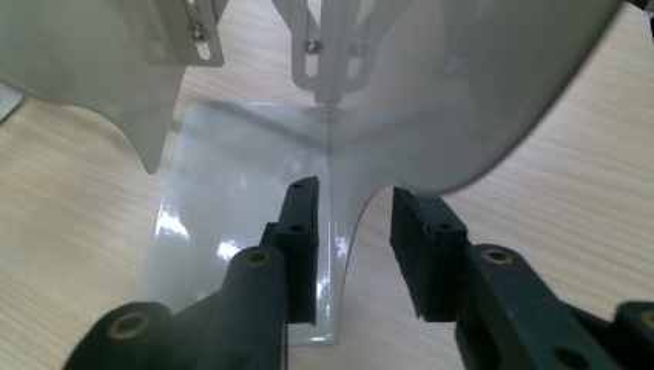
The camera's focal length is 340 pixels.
The surface at (43, 290) is how far from the camera?
Options: 4 cm | 7 cm | 14 cm
=> 14 cm
Please report how much more distance separates the camera from the surface at (323, 114) than from the surface at (144, 173).
Options: 6 cm | 3 cm | 2 cm | 1 cm
=> 3 cm
The surface at (165, 261) is how far from the camera?
Options: 15 cm | 10 cm | 23 cm
=> 15 cm
Tell me how far into the scene the surface at (242, 221) sits, measured from the camera.
Options: 46 cm | 23 cm | 17 cm | 33 cm
=> 17 cm
What's the depth of the surface at (608, 299) in this frame?
Options: 16 cm | 27 cm
=> 16 cm
What is the depth value of the surface at (401, 304)?
Options: 15 cm | 22 cm
=> 15 cm
